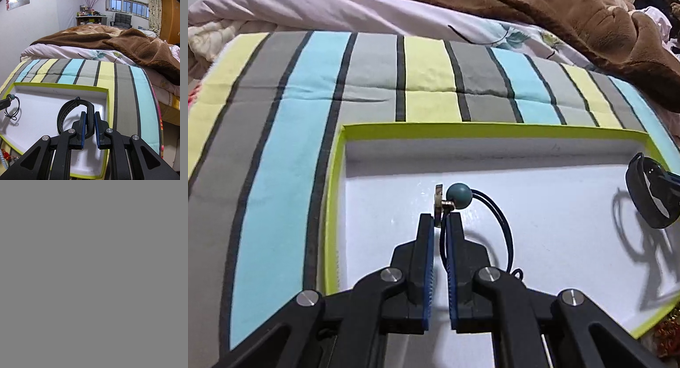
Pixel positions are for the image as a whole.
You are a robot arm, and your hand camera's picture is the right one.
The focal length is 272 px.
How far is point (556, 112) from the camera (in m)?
0.253
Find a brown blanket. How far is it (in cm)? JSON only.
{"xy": [597, 15], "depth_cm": 49.7}
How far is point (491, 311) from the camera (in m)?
0.063
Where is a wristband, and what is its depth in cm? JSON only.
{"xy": [646, 196], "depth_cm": 15.6}
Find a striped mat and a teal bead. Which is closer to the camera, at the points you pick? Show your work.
Striped mat: at (275, 134), depth ~ 17.1 cm
Teal bead: at (458, 193), depth ~ 13.2 cm
Comparison: 13.2 < 17.1
Closer to the camera: teal bead
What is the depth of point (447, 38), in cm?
41.6
